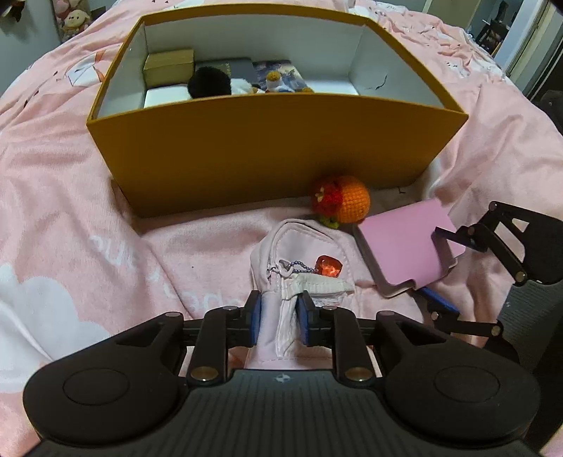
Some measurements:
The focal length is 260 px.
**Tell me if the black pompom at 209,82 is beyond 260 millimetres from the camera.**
No.

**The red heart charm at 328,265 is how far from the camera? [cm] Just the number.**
17.9

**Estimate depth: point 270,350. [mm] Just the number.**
128

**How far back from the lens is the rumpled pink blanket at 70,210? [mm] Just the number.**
146

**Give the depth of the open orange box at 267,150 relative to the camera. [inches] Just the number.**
6.9

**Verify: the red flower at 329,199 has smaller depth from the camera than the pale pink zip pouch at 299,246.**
No.

